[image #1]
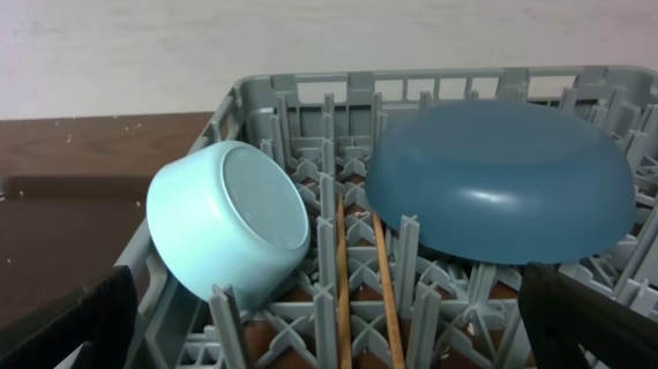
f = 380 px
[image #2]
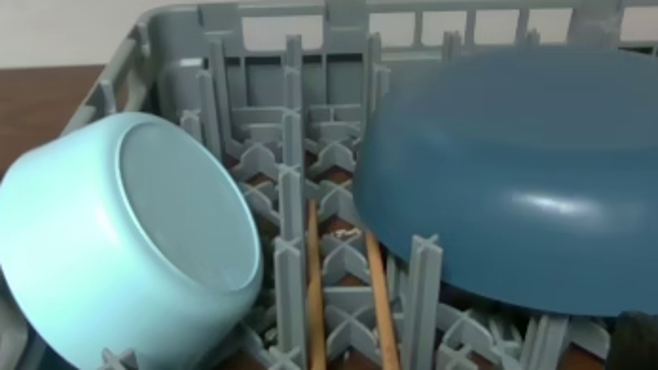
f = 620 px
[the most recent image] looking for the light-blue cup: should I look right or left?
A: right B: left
B
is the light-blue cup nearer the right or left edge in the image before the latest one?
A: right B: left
B
